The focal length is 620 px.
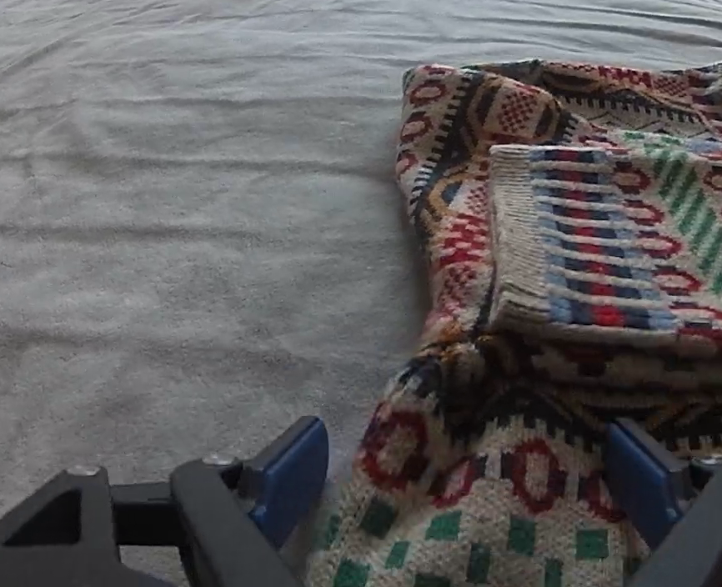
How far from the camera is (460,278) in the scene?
0.179m

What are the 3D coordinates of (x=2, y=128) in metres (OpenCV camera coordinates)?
(-0.223, -0.097, 0.326)

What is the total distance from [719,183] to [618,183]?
4.4 cm

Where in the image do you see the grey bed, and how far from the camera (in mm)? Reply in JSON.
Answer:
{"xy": [137, 138], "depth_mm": 299}

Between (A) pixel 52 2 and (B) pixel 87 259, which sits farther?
(A) pixel 52 2

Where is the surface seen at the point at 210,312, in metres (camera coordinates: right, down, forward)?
(-0.050, 0.006, 0.203)

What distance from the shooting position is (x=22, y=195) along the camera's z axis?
269mm

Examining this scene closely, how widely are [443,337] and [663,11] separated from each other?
461 millimetres

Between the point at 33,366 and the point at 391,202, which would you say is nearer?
the point at 33,366

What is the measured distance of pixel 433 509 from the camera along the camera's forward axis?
137 mm

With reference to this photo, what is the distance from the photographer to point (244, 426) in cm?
16.8

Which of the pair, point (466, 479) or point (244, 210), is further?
point (244, 210)

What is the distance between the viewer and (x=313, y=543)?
138 millimetres

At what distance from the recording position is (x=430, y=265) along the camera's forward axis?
19.5 cm

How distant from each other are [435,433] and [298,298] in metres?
0.077

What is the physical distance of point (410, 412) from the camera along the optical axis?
0.484ft

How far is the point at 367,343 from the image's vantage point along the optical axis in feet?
0.622

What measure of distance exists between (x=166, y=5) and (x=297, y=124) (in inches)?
11.96
